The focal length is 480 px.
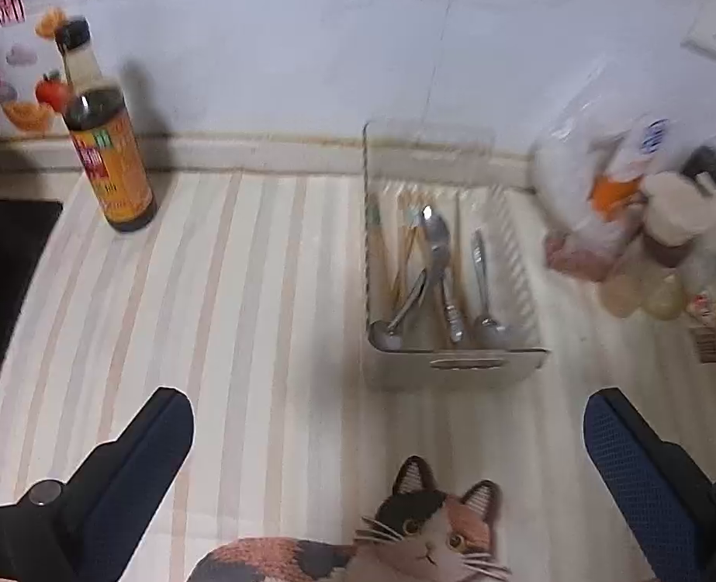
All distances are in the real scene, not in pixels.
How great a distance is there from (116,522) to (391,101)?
1.542 feet

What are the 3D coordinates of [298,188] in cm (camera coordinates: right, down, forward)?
(-6.9, -11.6, 53.3)

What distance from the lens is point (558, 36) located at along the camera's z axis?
383mm

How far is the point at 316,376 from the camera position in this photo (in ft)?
1.381

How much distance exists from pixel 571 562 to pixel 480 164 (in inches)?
17.26

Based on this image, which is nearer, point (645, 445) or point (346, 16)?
point (645, 445)

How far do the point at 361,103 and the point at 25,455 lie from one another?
0.493 meters

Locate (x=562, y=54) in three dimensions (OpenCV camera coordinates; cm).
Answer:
(20.5, -23.4, 40.0)

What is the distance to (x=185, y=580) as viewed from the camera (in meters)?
0.316

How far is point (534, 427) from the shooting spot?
1.332ft

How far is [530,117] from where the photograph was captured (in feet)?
1.557

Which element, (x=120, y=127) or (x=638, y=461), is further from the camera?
(x=120, y=127)

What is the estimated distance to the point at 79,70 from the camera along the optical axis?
0.325m

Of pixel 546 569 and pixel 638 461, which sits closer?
pixel 638 461

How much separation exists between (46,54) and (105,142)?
167 millimetres

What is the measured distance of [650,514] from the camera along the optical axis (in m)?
0.076

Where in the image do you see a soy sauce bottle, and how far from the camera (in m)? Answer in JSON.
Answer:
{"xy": [107, 143], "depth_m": 0.378}

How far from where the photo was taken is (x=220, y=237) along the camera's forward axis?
0.491 m

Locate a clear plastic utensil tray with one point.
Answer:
(527,338)
